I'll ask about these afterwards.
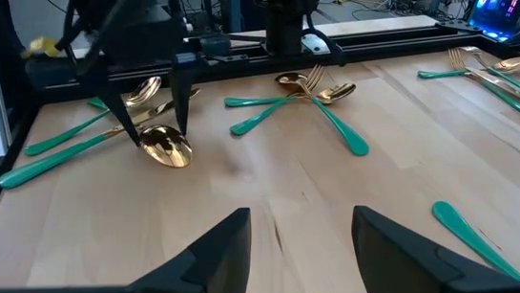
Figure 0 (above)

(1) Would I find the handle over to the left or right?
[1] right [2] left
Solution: [2]
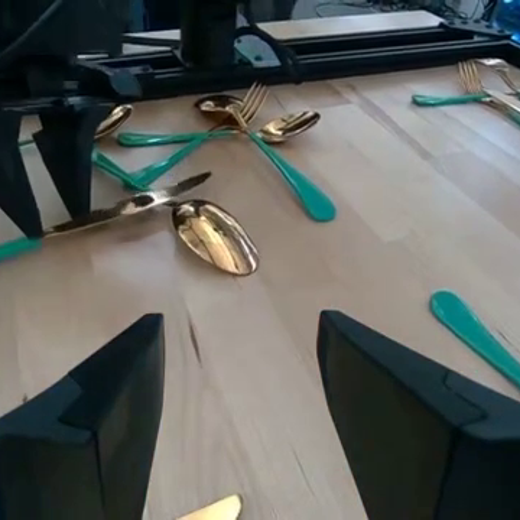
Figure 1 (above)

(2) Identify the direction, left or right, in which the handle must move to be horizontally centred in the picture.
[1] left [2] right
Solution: [1]
